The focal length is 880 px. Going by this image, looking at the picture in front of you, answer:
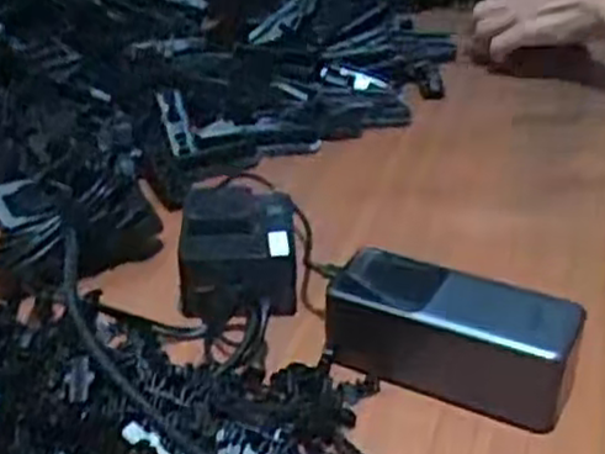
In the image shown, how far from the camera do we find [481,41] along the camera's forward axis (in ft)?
2.952

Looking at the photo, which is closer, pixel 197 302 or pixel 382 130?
pixel 197 302

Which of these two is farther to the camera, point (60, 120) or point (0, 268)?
point (60, 120)

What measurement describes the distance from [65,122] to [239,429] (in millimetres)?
396

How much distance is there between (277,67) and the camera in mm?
802

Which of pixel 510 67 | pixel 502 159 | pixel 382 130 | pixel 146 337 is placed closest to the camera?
pixel 146 337

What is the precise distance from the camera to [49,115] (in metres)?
0.728

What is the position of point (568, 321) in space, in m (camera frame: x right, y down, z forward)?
(0.134, 0.048, 0.454)

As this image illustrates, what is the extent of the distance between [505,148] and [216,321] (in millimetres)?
304

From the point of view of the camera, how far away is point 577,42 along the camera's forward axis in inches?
33.54

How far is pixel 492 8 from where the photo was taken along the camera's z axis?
868mm

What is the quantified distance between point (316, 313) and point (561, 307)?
147 mm

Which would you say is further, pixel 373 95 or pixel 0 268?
pixel 373 95

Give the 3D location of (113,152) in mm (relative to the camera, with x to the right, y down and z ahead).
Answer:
(-149, -59, 684)

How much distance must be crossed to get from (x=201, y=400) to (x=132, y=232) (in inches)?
7.50

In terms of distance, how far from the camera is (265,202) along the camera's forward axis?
57.1 cm

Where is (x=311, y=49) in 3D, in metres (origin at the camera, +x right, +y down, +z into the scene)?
(0.008, -0.167, 0.839)

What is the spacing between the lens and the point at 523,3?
85.1 centimetres

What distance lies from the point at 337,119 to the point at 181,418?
41.5cm

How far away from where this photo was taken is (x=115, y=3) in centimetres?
96.5

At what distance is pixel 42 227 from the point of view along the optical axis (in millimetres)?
550

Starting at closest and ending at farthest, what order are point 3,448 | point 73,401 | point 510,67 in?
1. point 3,448
2. point 73,401
3. point 510,67

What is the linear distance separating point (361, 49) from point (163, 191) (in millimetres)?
279
